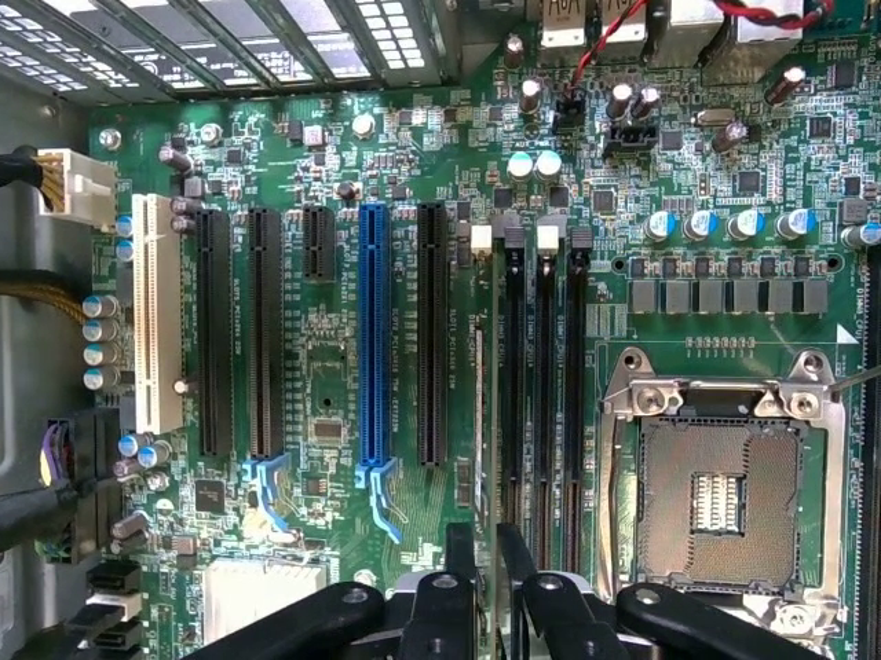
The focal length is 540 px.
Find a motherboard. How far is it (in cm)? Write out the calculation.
Location: (485, 303)
Endpoints: (94, 344), (862, 343)
Size in the image = sqrt((862 - 94)**2 + (344 - 343)**2) = 768 px
Physical size ~ 26.8 cm
Depth = focal length * physical size / size in the image = 540 * 26.8 / 768 = 18.8 cm
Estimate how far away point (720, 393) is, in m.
0.178
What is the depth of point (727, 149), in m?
0.174
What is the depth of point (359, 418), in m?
0.190
